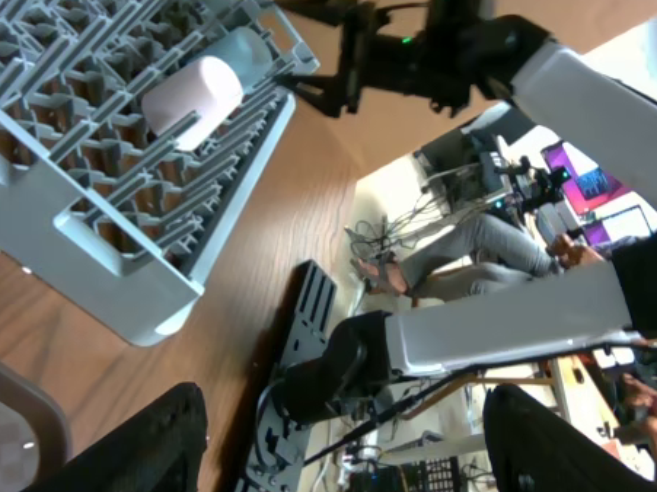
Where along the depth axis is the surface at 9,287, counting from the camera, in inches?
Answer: 14.0 inches
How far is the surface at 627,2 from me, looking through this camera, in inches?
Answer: 26.9 inches
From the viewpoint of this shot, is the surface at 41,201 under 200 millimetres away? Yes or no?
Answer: no
